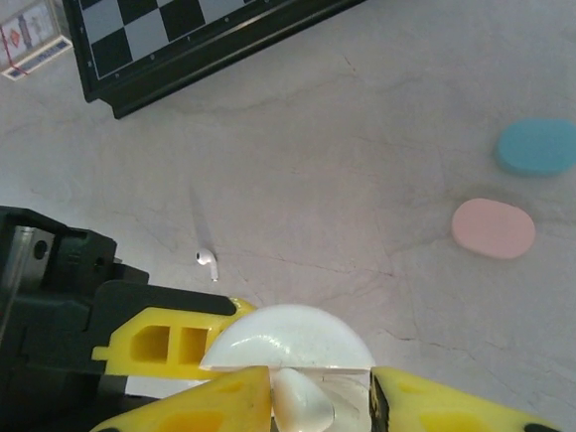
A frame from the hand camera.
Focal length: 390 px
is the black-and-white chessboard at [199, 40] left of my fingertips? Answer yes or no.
Yes
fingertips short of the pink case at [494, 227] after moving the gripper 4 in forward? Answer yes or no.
Yes
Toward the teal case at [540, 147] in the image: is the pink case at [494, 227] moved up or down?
Up
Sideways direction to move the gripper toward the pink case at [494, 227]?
Right
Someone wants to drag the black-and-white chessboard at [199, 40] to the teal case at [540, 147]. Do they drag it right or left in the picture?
Right
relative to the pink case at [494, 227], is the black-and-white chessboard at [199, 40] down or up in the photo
Up
